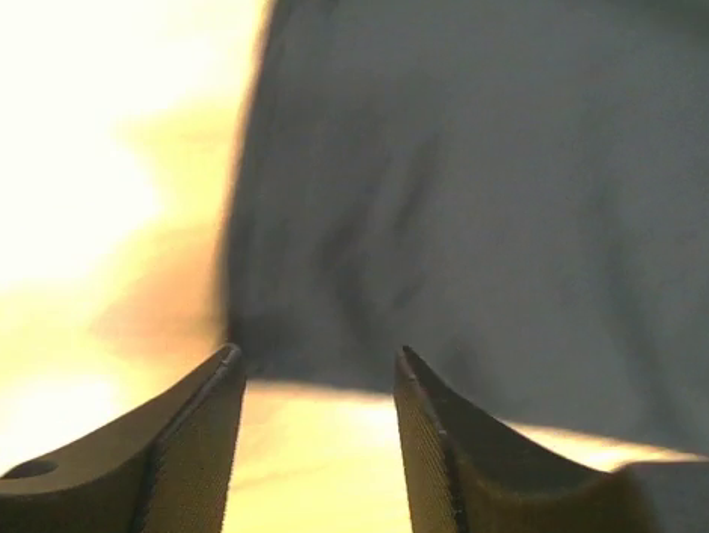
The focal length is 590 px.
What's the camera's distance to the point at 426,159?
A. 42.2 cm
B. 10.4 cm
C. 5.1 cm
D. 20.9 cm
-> D
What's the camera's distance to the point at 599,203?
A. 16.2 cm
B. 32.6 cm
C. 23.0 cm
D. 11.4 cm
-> C
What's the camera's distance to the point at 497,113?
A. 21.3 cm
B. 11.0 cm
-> A
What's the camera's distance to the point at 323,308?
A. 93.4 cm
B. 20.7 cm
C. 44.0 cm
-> B
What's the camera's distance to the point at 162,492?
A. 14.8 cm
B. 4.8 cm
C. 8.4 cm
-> C
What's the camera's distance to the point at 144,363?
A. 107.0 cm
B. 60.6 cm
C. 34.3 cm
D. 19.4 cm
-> D
